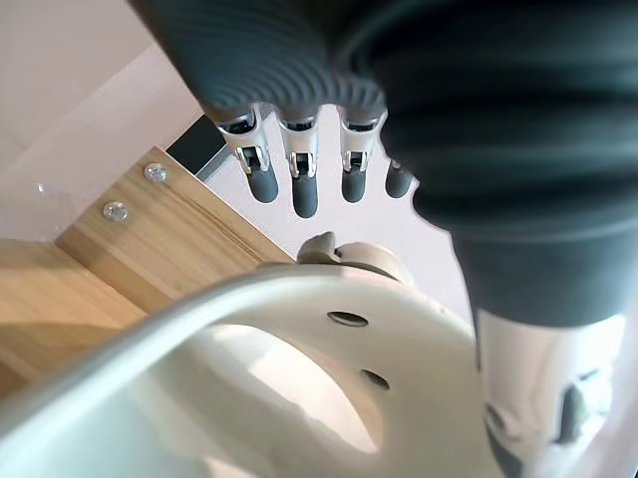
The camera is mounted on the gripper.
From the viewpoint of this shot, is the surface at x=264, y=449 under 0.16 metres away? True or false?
True
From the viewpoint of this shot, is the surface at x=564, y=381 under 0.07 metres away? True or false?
True
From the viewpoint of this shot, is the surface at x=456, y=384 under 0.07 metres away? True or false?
False
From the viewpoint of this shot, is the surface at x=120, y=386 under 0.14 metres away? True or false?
True
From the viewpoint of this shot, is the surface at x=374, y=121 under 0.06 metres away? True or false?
False
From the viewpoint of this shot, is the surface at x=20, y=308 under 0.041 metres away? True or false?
False
